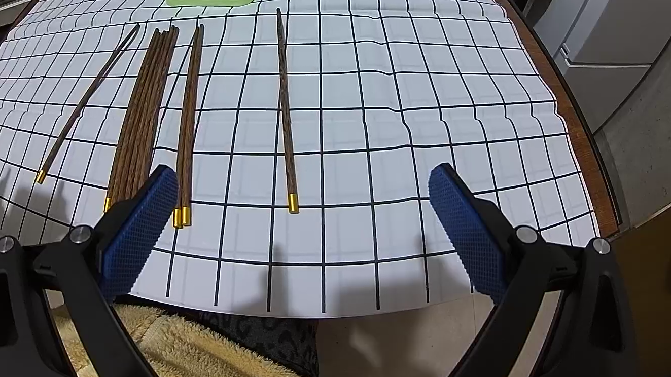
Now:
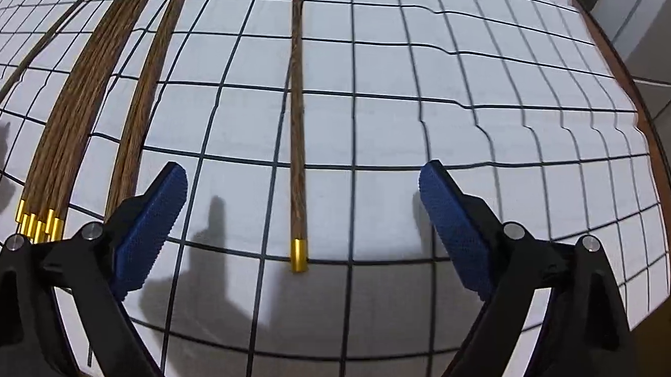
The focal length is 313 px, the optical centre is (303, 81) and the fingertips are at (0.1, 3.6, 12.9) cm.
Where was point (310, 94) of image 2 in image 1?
[294, 111]
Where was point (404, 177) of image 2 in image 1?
[353, 156]
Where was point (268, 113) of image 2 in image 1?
[269, 124]
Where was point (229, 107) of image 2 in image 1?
[244, 122]
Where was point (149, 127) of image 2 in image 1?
[195, 140]
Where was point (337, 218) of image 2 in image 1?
[314, 181]
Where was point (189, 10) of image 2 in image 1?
[207, 57]
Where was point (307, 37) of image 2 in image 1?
[290, 72]
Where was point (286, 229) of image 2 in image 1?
[285, 189]
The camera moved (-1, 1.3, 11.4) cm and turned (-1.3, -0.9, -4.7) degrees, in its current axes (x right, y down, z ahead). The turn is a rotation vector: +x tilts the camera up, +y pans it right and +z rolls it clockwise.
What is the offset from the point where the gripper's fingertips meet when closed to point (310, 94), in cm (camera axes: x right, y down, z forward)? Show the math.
Same point in image 1: (294, 111)
Lens distortion: small
With the camera's turn undone = (294, 111) rotated by (1.3, 0.9, 4.7) degrees = (297, 103)
Parallax in x = 297 - 310 = -13 px
Pixels from centre = 297 - 303 = -6 px
Depth = (focal length * move right - pixels from centre * move ahead) / parallax = (313 * (-1) - (-6) * 11.4) / (-13) = (-313 - (-68.4)) / (-13) = -244.6 / (-13) = 18.8 cm
Right of the camera = (x - centre x) * depth / focal length = (310 - 303) * 18.8 / 313 = 0.4 cm
Down from the camera = (y - centre y) * depth / focal length = (94 - 81) * 18.8 / 313 = 0.8 cm
From the fingertips = (right, down, depth) - fingertips = (0.4, 0.8, 18.8) - (0.1, 3.6, 12.9) = (0.3, -2.8, 5.9) cm
Between the fingers? no
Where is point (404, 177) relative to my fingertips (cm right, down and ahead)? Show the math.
Same point in image 1: (353, 156)
Lens distortion: too large to triangulate
Estimated depth ≈ 14.7 cm
Right of the camera ≈ 5.1 cm
Down from the camera ≈ 4.8 cm
From the fingertips = (right, down, depth) - fingertips = (5.1, 4.8, 14.7) - (0.1, 3.6, 12.9) = (5.0, 1.2, 1.8) cm
Between the fingers? no
